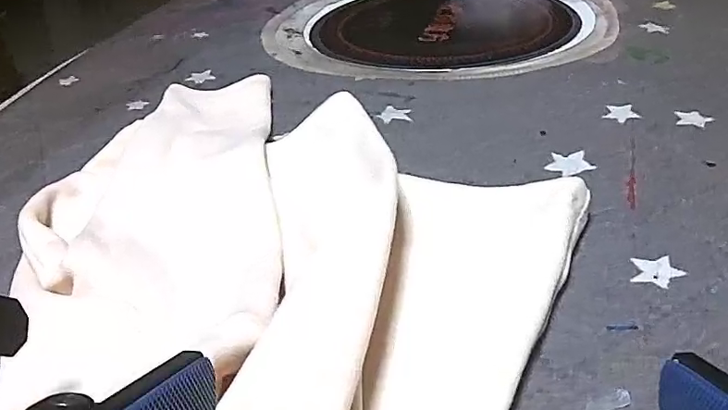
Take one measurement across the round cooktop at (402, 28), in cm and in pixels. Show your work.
Real size ≈ 24.5 cm
Endpoints: (306, 36), (582, 15)
Size in pixels = √((582 - 306)² + (36 - 15)²) = 277 px
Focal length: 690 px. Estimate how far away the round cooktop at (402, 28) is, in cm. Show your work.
Depth = focal length · real size / size in pixels = 690 · 24.5 / 277 = 61.0 cm
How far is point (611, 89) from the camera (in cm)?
45.3
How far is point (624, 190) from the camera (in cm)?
34.4
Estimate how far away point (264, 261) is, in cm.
27.0
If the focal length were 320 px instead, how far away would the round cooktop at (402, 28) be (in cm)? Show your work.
Depth = focal length · real size / size in pixels = 320 · 24.5 / 277 = 28.3 cm
